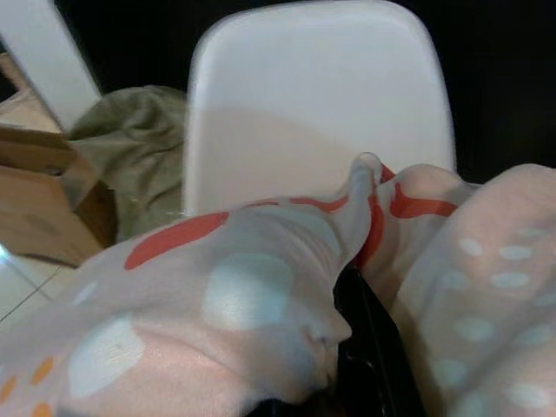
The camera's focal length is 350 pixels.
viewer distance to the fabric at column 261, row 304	0.060 m
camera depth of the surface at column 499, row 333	0.071 m
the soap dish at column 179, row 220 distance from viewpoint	not visible
